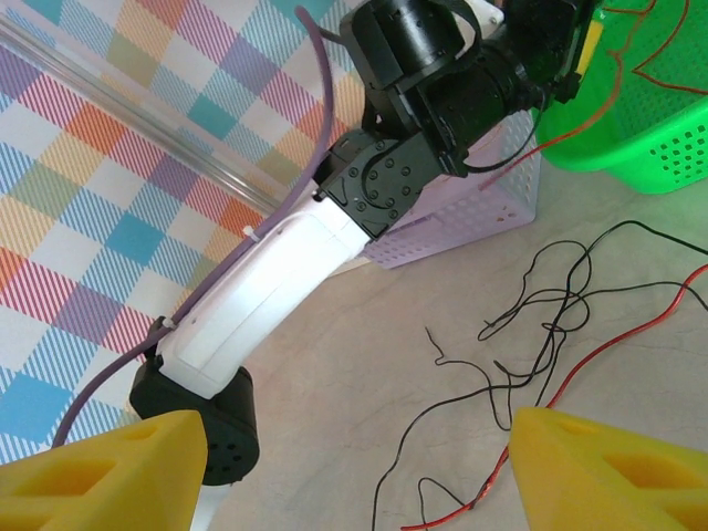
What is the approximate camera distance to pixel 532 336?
386 millimetres

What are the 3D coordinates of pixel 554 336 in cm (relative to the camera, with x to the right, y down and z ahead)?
(17.6, 6.0, 36.9)

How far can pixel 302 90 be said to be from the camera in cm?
79.6

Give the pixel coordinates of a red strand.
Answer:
(632, 331)

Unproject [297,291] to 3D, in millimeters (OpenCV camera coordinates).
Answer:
(-38, 18, 318)

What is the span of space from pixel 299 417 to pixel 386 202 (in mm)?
421

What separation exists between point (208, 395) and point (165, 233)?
2.248 ft

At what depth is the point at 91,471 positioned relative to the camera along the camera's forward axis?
0.073m

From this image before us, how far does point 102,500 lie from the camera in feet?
0.197

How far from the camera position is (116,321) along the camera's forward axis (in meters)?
0.816

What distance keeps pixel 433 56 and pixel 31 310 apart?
0.786 metres

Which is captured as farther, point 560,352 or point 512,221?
point 512,221

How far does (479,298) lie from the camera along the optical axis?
460 mm

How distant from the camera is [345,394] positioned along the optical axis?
22.03 inches

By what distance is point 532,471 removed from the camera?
0.272 ft

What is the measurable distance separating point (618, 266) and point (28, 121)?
99.0 centimetres

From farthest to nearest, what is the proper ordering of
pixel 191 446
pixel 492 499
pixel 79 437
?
pixel 79 437, pixel 492 499, pixel 191 446

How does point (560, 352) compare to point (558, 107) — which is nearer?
point (560, 352)
